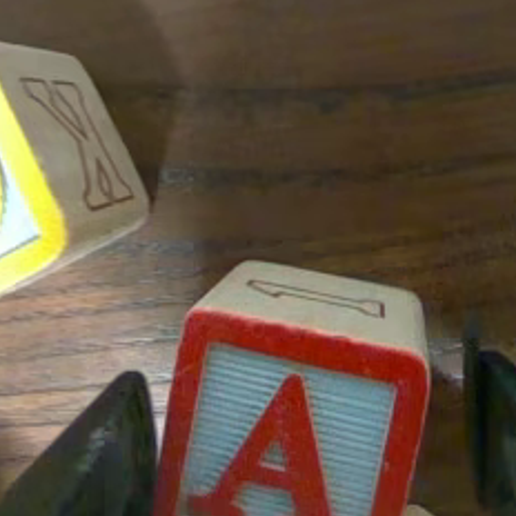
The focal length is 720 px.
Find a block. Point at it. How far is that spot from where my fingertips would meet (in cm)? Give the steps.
Where the fingertips would meet: pixel (291, 431), depth ≈ 9.5 cm
Block: pixel (296, 403), depth ≈ 8.1 cm
Ahead = object depth - fingertip depth = 8.1 - 9.5 = -1.4 cm
Right of the fingertips ≈ 0.1 cm
Down from the fingertips ≈ -0.8 cm
Total distance = sqrt(ahead^2 + right^2 + down^2) = sqrt((-1.4)^2 + 0.1^2 + (-0.8)^2) = 1.6 cm
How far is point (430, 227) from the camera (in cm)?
11.2
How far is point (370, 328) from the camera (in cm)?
8.7
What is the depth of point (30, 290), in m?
0.12
